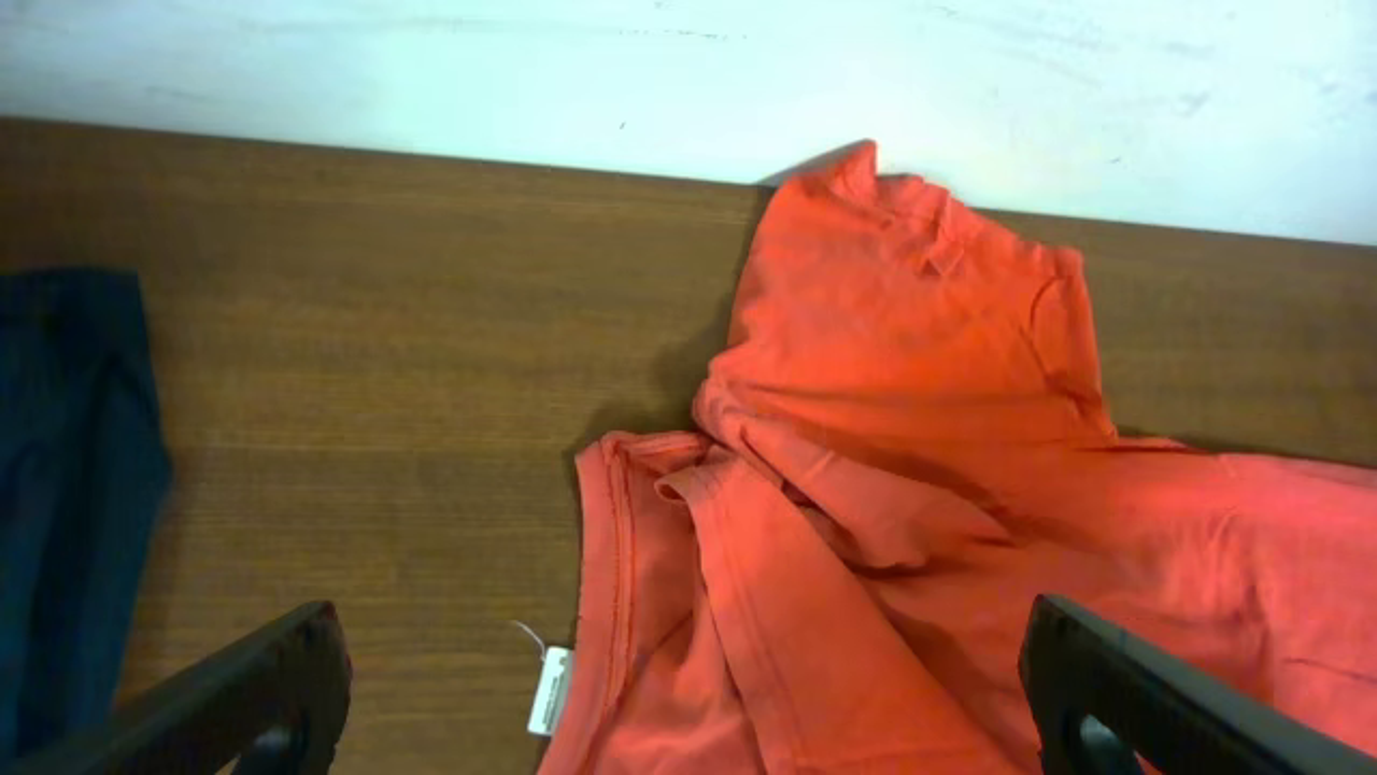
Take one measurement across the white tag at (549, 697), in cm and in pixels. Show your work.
Physical span ≈ 3.4 cm
Edge pixels: (543, 639), (554, 731)
Span in the image = sqrt((554 - 543)^2 + (731 - 639)^2) = 93 px
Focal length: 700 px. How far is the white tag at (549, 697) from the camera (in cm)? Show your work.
Distance = focal length * physical span / span in the image = 700 * 3.4 / 93 = 25.6 cm
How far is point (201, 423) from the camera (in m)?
0.277
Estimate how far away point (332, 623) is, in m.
0.093
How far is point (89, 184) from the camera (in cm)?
29.7
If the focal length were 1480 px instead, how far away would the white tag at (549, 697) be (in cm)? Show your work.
Distance = focal length * physical span / span in the image = 1480 * 3.4 / 93 = 54.1 cm
